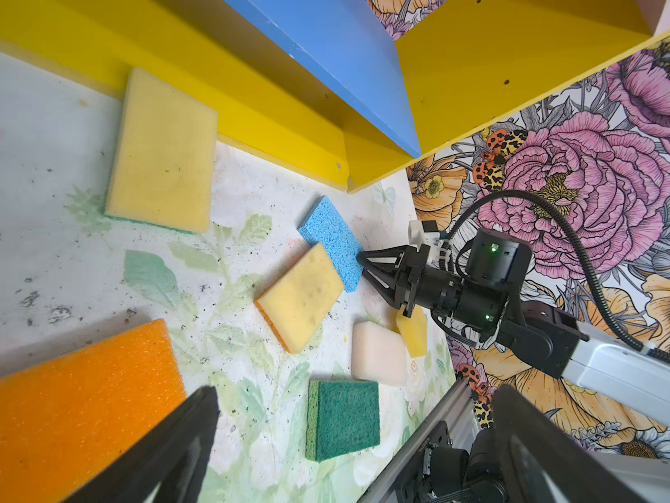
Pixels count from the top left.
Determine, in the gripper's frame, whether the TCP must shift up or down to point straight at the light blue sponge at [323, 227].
down

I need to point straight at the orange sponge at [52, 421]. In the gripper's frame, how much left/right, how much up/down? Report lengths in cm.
left by 16.3 / down by 6.3

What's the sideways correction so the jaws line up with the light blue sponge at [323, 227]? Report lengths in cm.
left by 4.2

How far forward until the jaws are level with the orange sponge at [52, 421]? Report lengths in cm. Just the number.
3.7

